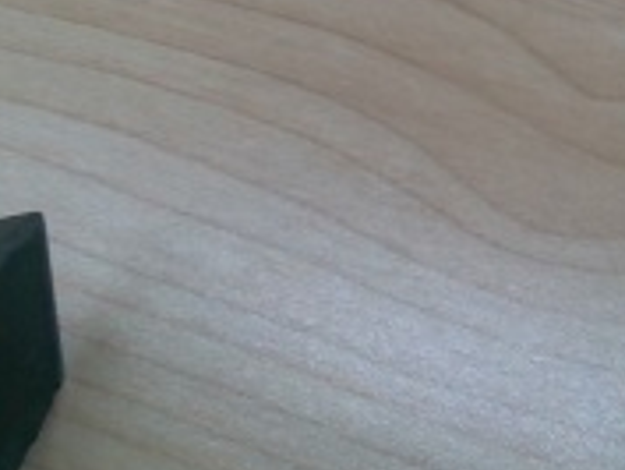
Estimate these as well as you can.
(1) Depth reading at the spot at pixel (12, 160) in centimetres? Leave out the unit.
Solution: 11.5
(2) How far back from the lens is the spot at pixel (107, 150) in centimetres? Leave out the unit.
Solution: 11.5
(3) From where this photo was taken, how far away is the spot at pixel (12, 139) in centimetres? Leave out the unit.
Solution: 11.6
(4) Please report the distance between the lens and the spot at pixel (111, 394). (Unit: centimetres) Leave out the unit.
Solution: 10.1
(5) Can you tell how far the spot at pixel (358, 121) is from the camera in centimetres? Leave out the unit.
Solution: 11.5
